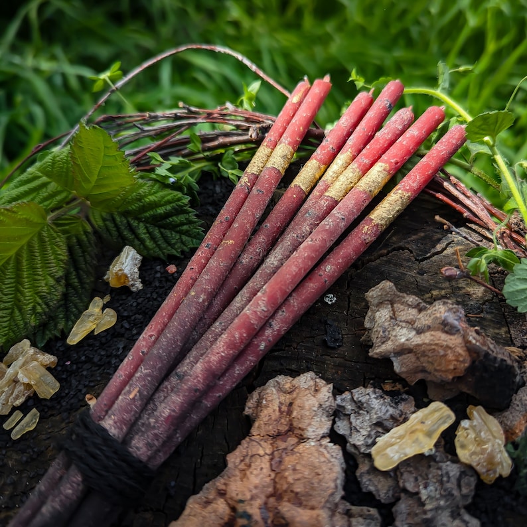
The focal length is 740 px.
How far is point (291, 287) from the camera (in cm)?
26.7
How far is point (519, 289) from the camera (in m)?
0.271
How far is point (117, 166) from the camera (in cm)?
29.6
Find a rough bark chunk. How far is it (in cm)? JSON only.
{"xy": [280, 464], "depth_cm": 25.3}
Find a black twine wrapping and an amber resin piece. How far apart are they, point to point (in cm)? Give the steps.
Black twine wrapping: at (106, 462), depth: about 25.1 cm
Amber resin piece: at (412, 436), depth: about 25.3 cm
Difference in the image plane: about 10.4 cm
Depth difference = 25.3 - 25.1 = 0.2 cm
Total distance = sqrt(difference in the image plane^2 + depth difference^2) = sqrt(10.4^2 + 0.2^2) = 10.4 cm
